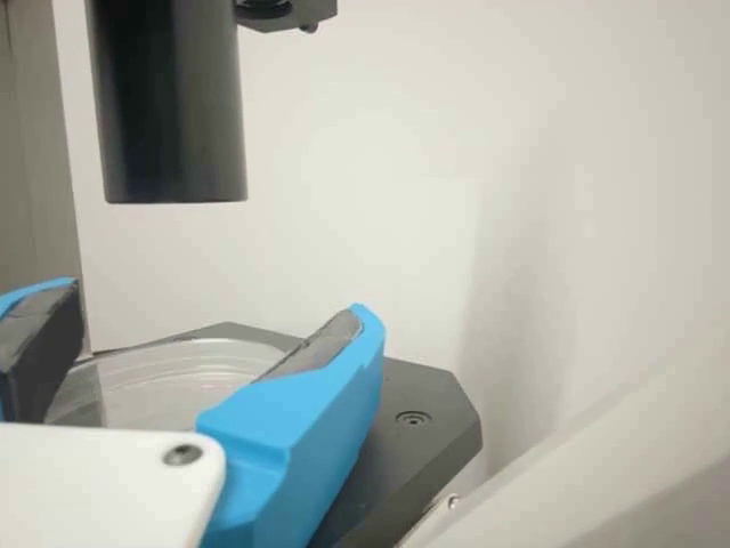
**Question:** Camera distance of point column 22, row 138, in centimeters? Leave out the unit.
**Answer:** 23.3

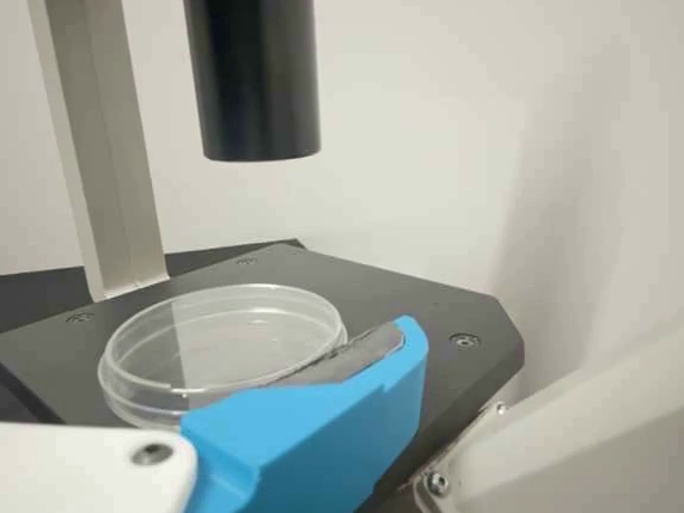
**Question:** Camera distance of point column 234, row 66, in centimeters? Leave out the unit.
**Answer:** 18.6

